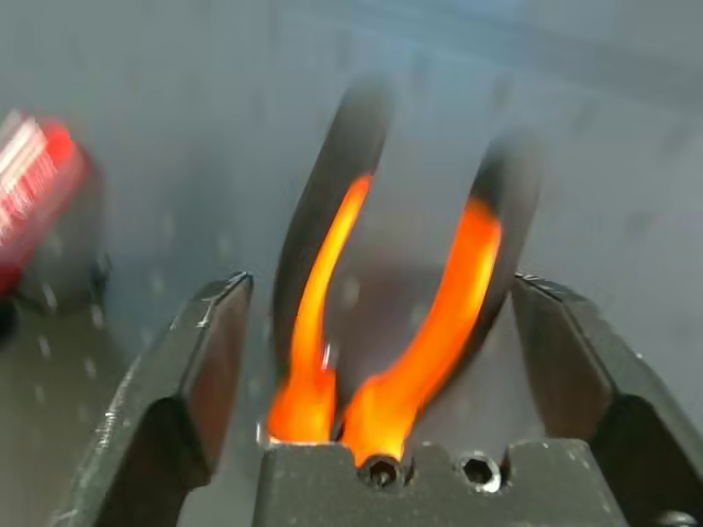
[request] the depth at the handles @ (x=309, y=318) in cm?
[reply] ~11.4 cm
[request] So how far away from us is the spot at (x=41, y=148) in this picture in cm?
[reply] ~14.9 cm
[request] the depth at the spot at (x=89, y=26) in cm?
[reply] ~16.0 cm
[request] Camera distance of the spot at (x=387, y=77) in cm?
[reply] ~13.7 cm
